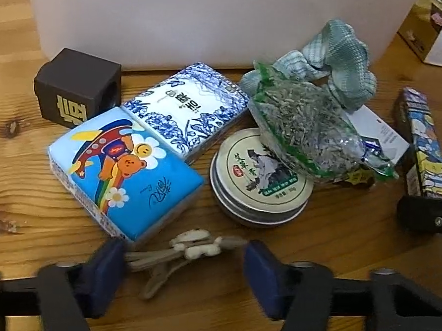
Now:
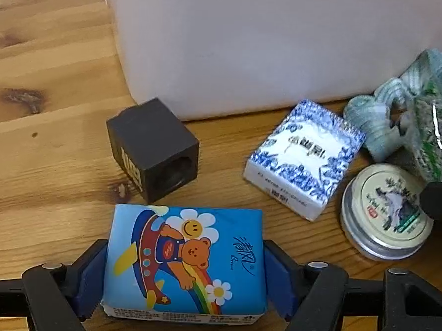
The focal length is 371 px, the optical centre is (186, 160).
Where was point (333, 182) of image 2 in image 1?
[200, 135]
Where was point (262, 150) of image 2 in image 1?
[137, 98]
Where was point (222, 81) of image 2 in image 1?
[112, 35]
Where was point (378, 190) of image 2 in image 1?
[250, 152]
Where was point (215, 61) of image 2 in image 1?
[102, 14]
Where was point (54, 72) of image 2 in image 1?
out of view
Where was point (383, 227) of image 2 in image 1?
[246, 187]
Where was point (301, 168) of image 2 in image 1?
[168, 118]
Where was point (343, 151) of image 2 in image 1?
[221, 109]
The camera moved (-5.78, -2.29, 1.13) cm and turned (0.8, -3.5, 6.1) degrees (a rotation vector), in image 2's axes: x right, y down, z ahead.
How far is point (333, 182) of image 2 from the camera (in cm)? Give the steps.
In image 1: (200, 135)
Lens distortion: too large to triangulate
Estimated depth ≈ 18.0 cm
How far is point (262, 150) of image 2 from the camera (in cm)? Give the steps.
In image 1: (137, 98)
Lens distortion: small
Corrected for the turn = (137, 98) rotated by (-0.8, 3.5, -6.1) degrees = (154, 108)
Disparity in x = 154 − 262 = -108 px
Pixels from centre = 154 − 186 = -32 px
Depth = (focal length × move right − pixels from centre × move ahead) ÷ disparity = (371 × (-5.78) − (-32) × 1.13) ÷ (-108) = (-2144.38 − (-36.16)) ÷ (-108) = -2108.22 ÷ (-108) = 19.5 cm
